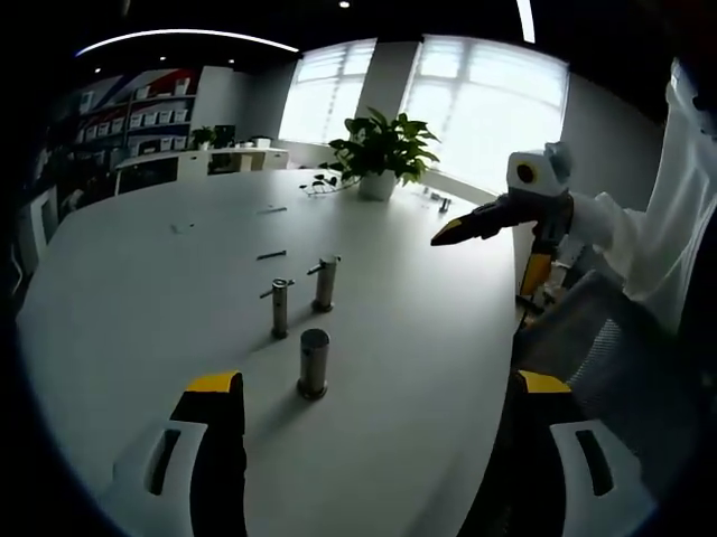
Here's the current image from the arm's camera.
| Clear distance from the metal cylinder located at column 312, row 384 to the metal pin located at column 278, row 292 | 5.5 cm |
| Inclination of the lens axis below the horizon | 29 deg |
